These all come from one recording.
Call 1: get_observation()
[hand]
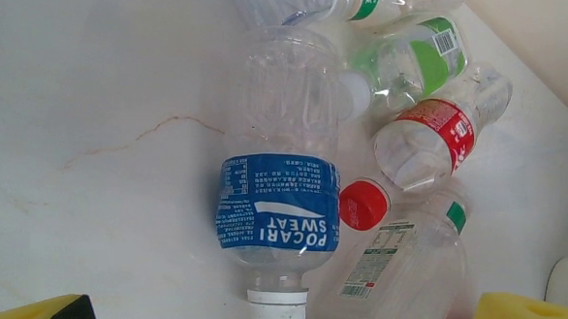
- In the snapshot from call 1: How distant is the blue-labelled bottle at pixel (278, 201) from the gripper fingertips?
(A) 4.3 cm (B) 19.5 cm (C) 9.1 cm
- C
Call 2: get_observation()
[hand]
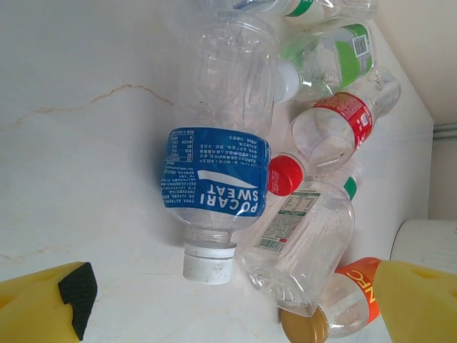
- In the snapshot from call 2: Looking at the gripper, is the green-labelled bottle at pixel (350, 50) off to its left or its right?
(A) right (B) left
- A
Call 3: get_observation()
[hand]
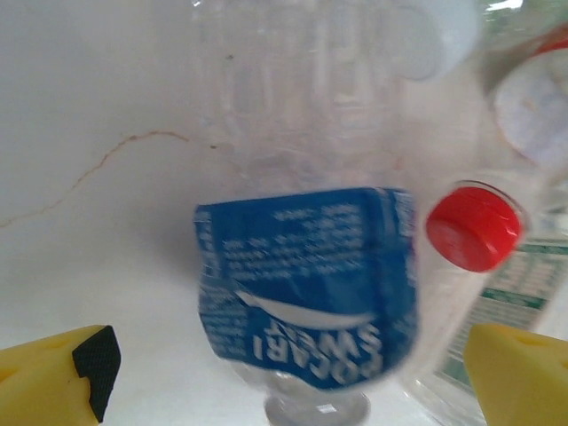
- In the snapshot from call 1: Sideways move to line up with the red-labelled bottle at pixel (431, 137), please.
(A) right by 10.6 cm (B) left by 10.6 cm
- A
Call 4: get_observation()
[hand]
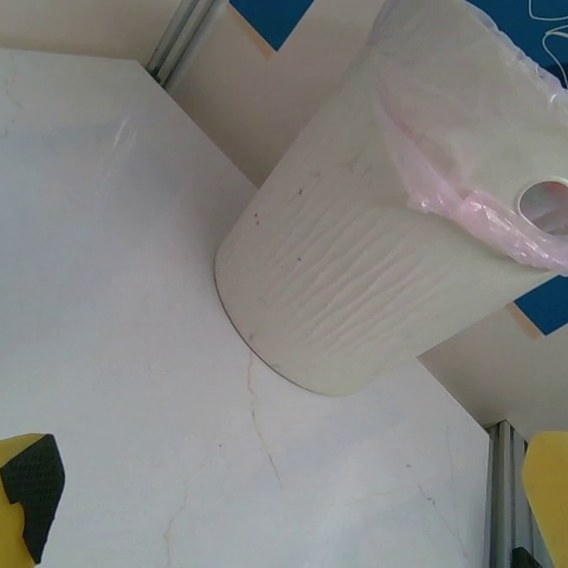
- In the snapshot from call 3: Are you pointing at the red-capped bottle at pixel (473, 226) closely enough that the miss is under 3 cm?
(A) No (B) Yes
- A
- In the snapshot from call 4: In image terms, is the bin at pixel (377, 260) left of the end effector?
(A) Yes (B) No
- B
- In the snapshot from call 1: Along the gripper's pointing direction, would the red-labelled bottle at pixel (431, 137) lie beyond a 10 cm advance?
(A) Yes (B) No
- A
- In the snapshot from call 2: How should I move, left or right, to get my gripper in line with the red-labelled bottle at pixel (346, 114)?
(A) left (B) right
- B
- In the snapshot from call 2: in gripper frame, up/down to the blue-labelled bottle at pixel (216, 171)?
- up by 0.6 cm
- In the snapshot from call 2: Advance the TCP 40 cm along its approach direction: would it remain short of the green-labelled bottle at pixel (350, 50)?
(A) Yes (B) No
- B
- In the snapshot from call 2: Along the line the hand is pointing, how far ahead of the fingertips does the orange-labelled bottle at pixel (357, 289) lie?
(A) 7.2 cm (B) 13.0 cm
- B
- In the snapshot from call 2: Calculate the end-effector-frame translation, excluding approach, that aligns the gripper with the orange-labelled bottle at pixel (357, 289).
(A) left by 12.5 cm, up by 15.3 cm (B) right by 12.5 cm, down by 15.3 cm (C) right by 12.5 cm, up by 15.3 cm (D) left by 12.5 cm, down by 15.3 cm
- B
